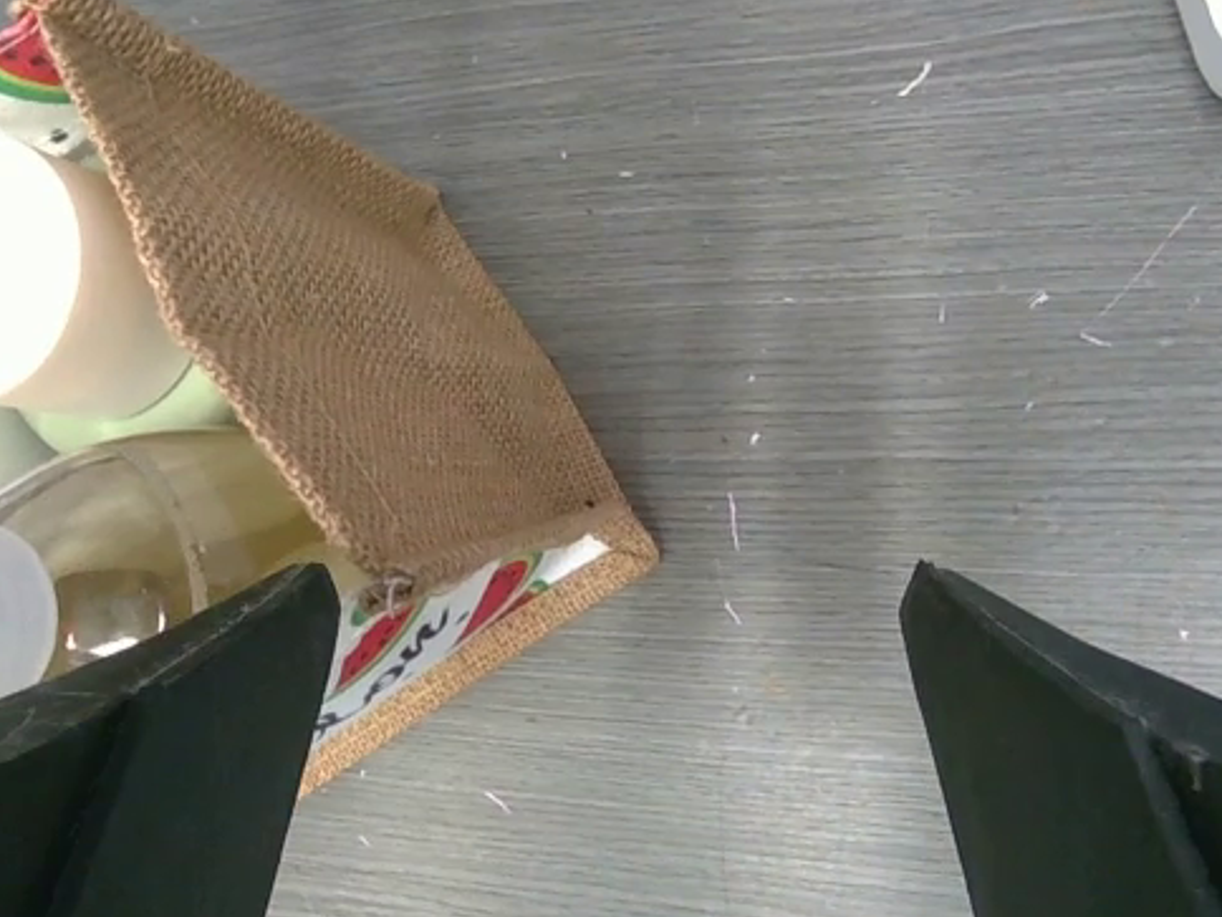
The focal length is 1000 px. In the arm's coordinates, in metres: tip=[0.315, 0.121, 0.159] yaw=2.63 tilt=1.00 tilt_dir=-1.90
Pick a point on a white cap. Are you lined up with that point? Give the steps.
White cap: at (13, 289)
Spot straight below the gripper: (759, 582)
Gap right in the image ≈ -0.103 m
Gap up in the image ≈ 0.050 m
Image right, in the arm's axes = (cos(yaw), sin(yaw)) = (cos(2.63), sin(2.63)) = (-0.872, 0.490)
Image up, in the arm's axes = (-sin(yaw), cos(yaw)) = (-0.490, -0.872)
Move = gap right × image right + gap up × image up = -0.103 × (-0.872, 0.490) + 0.050 × (-0.490, -0.872) = (0.065, -0.094) m
New position = tip + move = (0.315, 0.121) + (0.065, -0.094) = (0.380, 0.027) m
Length of the move = √(0.065² + (-0.094)²) = 0.114 m
Lined up (within 0.02 m)? 0.114 ≥ 0.02, so no
